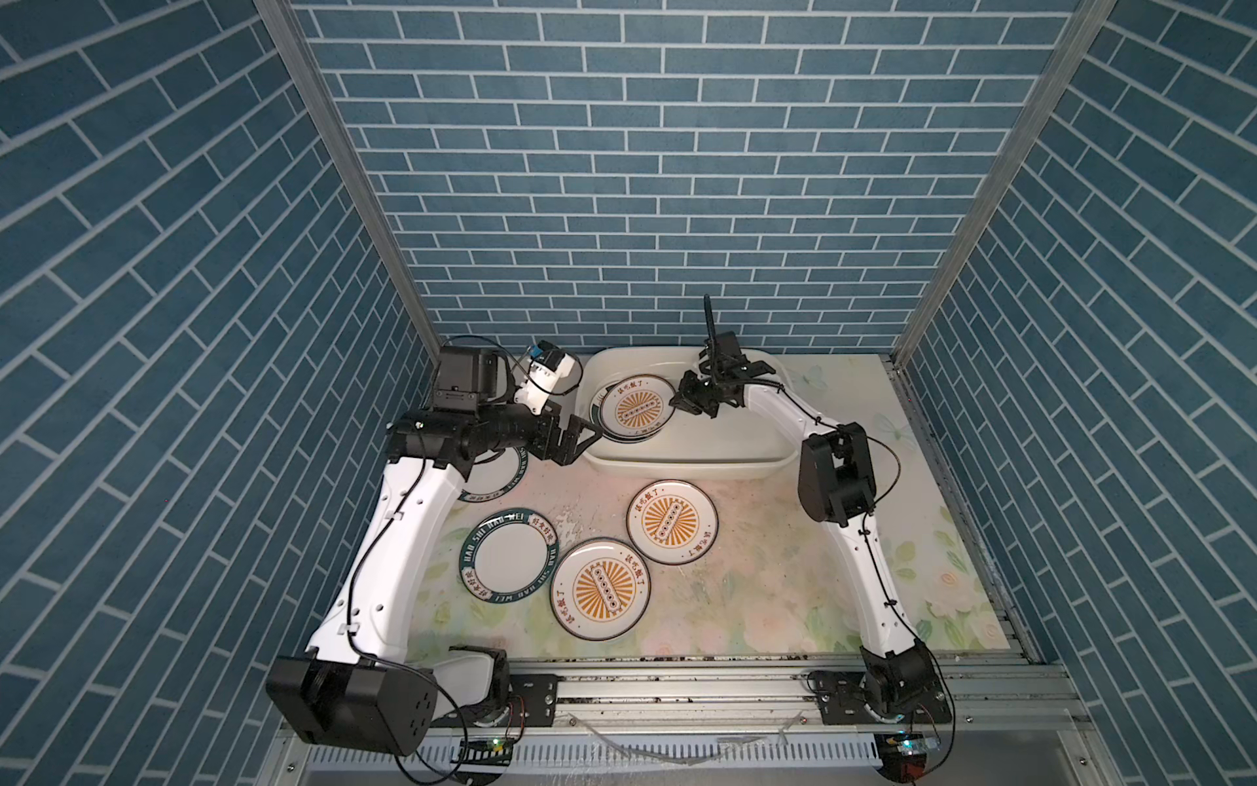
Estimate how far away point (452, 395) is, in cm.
54.5
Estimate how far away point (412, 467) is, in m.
0.469
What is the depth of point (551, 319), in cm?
118.7
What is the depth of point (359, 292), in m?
0.938
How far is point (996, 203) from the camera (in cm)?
93.3
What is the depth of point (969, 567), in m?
0.897
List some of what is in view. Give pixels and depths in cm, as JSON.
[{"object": "aluminium mounting rail", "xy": [991, 696], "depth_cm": 77.2}]
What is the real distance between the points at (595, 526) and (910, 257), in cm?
88.9
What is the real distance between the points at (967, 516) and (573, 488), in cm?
82.9
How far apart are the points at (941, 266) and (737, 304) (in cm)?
44.7
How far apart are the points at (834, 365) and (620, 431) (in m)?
0.595
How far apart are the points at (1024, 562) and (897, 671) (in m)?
0.397
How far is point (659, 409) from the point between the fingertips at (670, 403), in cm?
2.9
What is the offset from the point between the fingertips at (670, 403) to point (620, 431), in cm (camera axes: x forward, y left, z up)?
-2.1, 10.9, -6.3
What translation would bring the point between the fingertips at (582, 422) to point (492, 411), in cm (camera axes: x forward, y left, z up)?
-13.0, 9.2, 2.1
